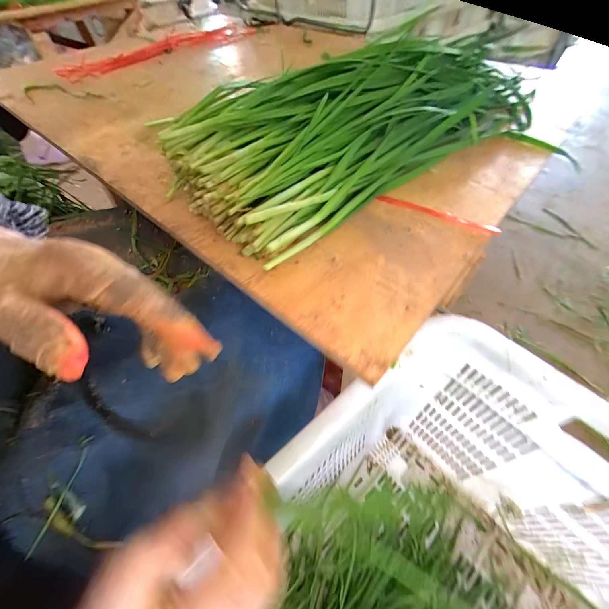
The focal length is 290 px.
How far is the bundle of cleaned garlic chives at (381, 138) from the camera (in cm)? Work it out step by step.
Opposite edges: (171, 192), (517, 73)
Actual size ≈ 34.6 cm
Apparent size = √((517 - 171)² + (192 - 73)²) = 366 px
Depth = focal length · actual size / apparent size = 290 · 34.6 / 366 = 27.4 cm
